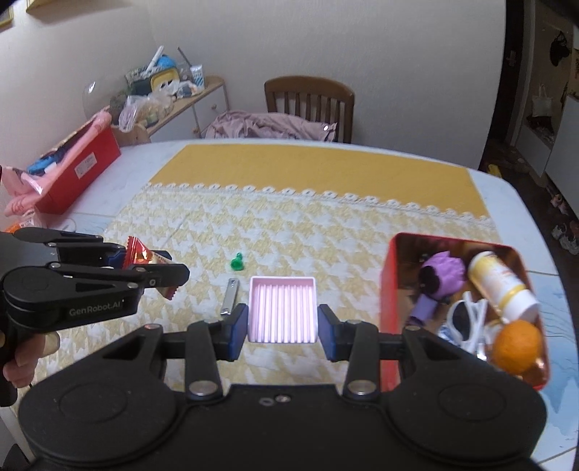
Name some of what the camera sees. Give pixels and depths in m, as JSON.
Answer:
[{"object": "tablecloth", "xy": [325, 231], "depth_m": 0.379}]

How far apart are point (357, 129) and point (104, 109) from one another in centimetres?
104.3

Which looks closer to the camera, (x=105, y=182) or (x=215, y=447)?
(x=215, y=447)

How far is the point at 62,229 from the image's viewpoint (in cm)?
47.2

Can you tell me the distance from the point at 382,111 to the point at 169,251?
42.78 inches

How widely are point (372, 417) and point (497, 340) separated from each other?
0.233 meters

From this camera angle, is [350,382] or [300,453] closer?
[300,453]

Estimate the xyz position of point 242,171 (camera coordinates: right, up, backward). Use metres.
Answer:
(-0.081, 0.147, -0.508)

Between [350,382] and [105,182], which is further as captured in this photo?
[105,182]

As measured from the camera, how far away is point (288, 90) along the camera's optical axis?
3.386ft

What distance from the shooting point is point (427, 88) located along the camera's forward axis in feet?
2.921

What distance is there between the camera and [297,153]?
0.532 meters

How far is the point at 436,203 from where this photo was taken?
40.1 centimetres

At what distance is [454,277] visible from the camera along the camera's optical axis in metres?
0.248

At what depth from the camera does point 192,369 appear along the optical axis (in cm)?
6.4

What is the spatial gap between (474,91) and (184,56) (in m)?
1.311

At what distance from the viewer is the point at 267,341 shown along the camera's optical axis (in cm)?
13.6

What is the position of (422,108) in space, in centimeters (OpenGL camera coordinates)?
(61.1, 61.6, -96.5)
